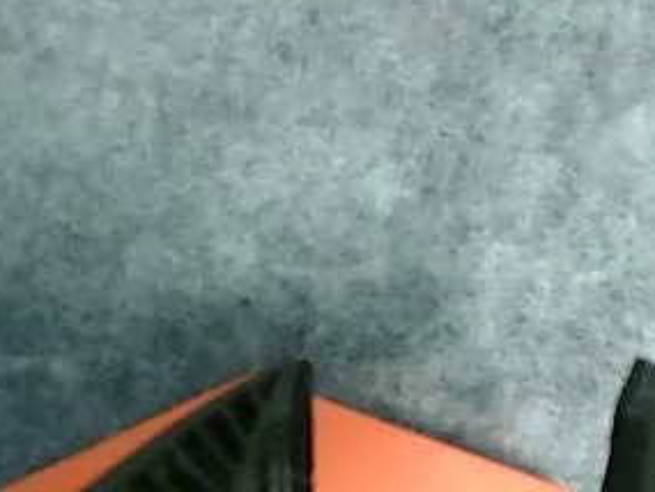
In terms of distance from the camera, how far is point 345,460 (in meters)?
0.137

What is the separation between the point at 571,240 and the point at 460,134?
23mm

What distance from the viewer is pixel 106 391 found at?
0.140 m

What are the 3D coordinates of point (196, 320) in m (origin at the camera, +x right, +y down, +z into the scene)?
(-0.018, 0.010, 0.143)

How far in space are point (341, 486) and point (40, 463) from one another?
0.039m

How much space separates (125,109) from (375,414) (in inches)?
2.17

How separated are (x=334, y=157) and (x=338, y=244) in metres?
0.013

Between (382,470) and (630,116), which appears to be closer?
(382,470)

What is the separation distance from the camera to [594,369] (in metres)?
0.154

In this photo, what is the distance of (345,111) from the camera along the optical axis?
0.152 meters

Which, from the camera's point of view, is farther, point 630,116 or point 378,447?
point 630,116

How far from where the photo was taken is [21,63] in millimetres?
143

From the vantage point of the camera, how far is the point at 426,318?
150mm

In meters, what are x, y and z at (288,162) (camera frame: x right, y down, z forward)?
(-0.006, -0.012, 0.149)

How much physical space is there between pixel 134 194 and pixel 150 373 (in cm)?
2.4

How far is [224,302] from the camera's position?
0.474ft

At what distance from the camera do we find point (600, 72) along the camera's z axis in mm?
160

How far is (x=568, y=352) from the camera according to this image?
15.3cm

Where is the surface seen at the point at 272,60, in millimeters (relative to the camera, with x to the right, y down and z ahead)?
(-8, -27, 150)

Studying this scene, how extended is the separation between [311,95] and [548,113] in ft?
0.122
